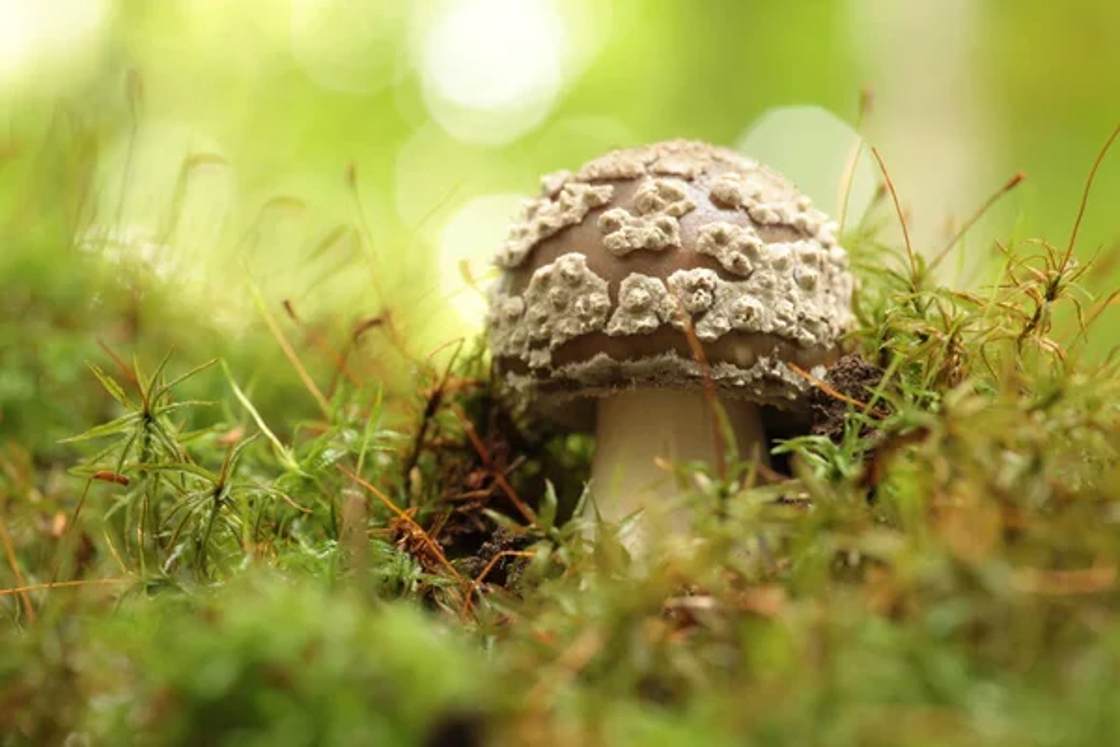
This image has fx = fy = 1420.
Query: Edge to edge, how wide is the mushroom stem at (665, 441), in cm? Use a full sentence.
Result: To grasp the mushroom stem at (665, 441), the gripper must open about 2.4 cm.
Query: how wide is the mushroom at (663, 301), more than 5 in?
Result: no
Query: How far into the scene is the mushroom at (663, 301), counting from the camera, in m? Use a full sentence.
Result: Seen from the camera, the mushroom at (663, 301) lies at a depth of 0.203 m.
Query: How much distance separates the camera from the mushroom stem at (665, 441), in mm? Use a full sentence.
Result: The mushroom stem at (665, 441) sits 208 mm from the camera.
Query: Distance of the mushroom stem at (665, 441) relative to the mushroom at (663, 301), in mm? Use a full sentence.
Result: Measured point to point, the mushroom at (663, 301) and the mushroom stem at (665, 441) are 21 mm apart.
